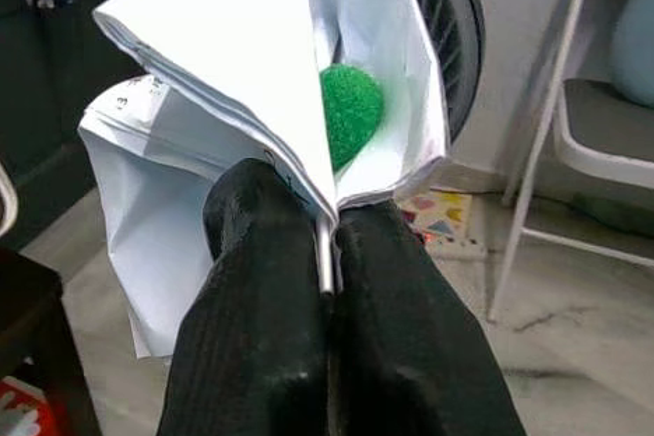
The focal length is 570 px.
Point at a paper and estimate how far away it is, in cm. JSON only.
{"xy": [232, 24], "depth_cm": 8.9}
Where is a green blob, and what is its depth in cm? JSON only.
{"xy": [351, 94], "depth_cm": 9.9}
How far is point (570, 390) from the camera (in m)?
0.939
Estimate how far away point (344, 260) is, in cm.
7.2
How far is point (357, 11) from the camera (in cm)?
10.9
